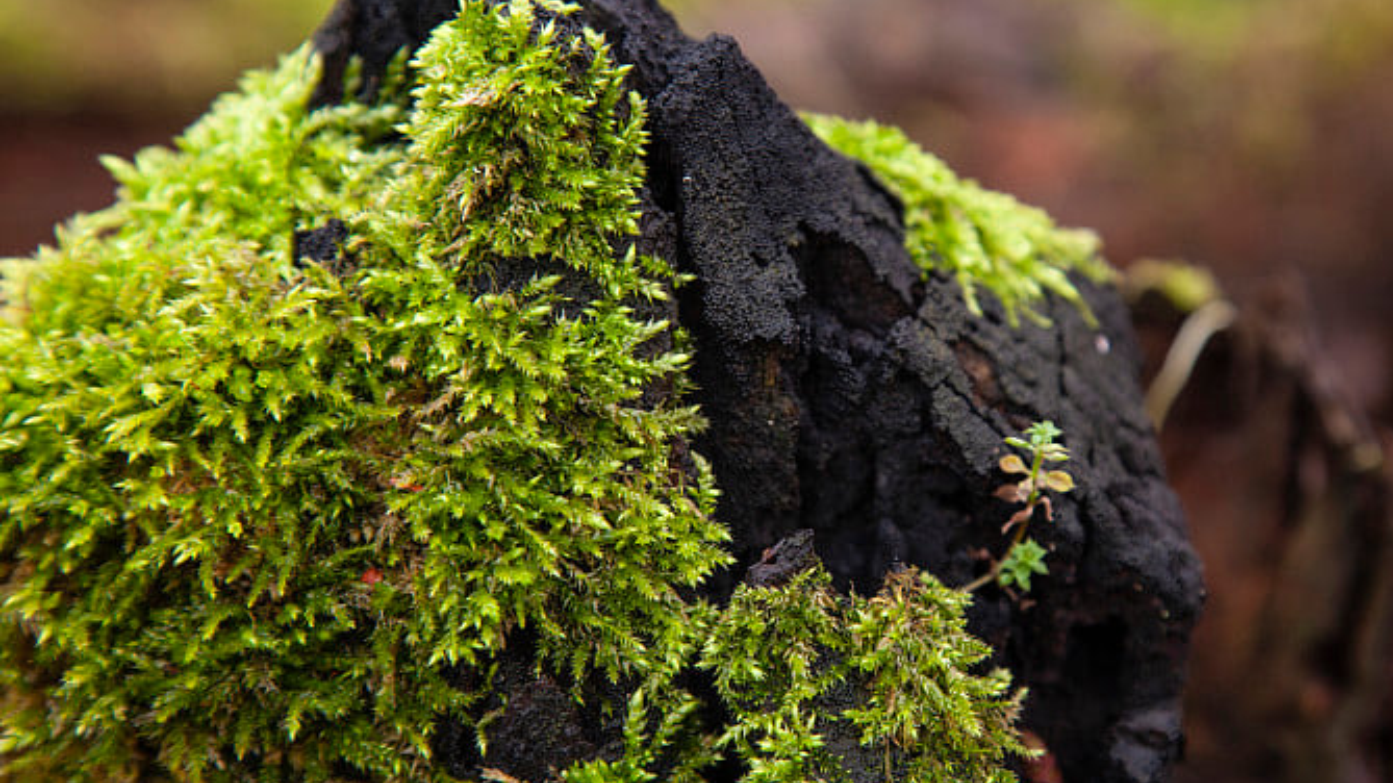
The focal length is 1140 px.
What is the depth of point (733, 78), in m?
0.085
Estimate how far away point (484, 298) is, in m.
0.077
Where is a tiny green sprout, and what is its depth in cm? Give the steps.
Location: (1027, 502)
Opposite edges: (1008, 586), (1048, 419)
Size in the image = √((1048 − 1008)² + (586 − 419)²) = 172 px
Real size ≈ 1.3 cm
Distance from the camera = focal length × real size ÷ size in the image = 1140 × 1.3 ÷ 172 = 8.6 cm
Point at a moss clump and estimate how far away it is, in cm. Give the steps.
Location: (971, 223)
Opposite edges: (806, 115), (1090, 313)
Size in the image = √((1090 − 806)² + (313 − 115)²) = 346 px
Real size ≈ 3.0 cm
Distance from the camera = focal length × real size ÷ size in the image = 1140 × 3.0 ÷ 346 = 9.9 cm
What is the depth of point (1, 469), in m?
0.075
